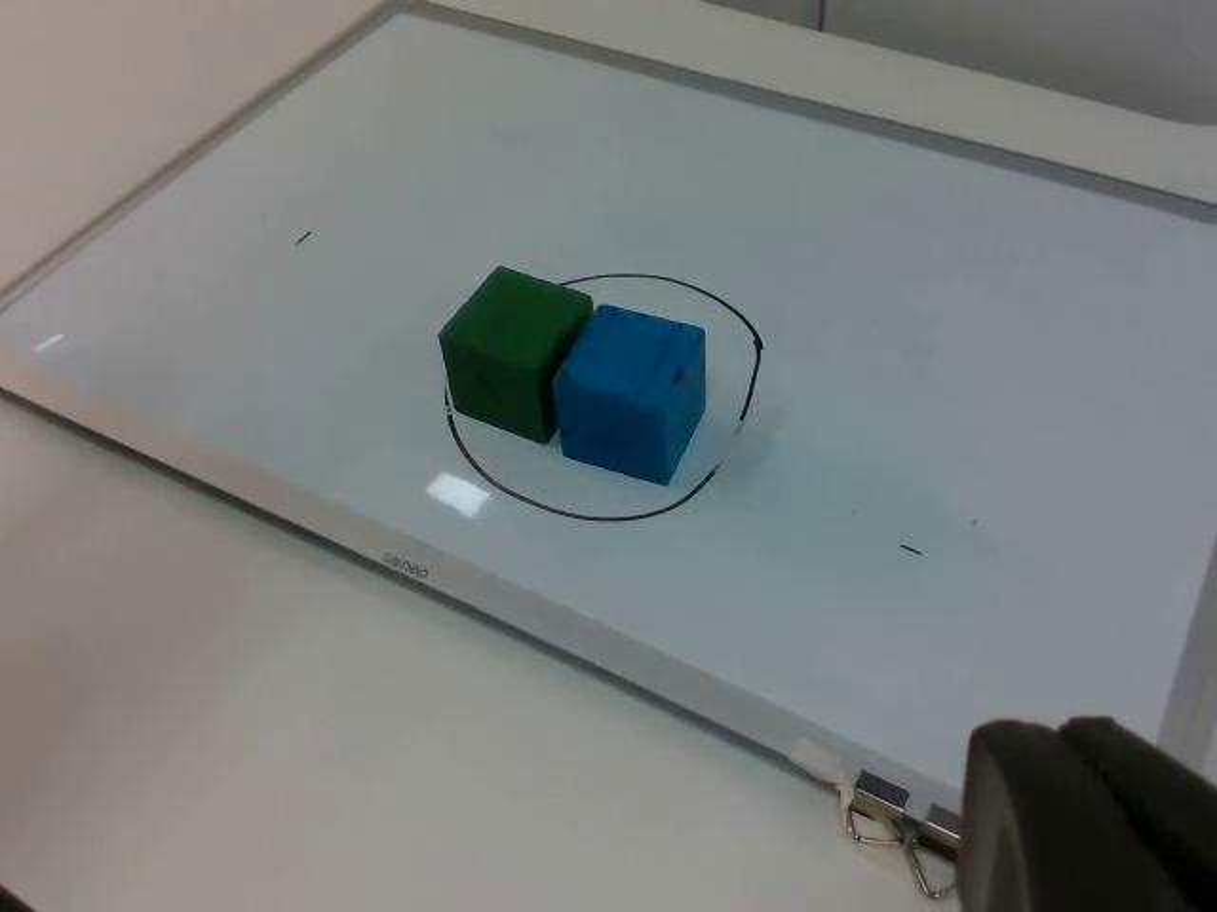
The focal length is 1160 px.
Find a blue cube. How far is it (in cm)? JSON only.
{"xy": [632, 379], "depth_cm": 47.3}
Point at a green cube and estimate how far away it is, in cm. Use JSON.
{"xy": [504, 342], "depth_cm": 49.2}
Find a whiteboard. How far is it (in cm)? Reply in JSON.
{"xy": [947, 532], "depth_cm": 48.0}
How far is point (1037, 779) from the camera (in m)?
0.102
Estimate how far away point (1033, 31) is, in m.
0.722
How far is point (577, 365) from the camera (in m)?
0.479
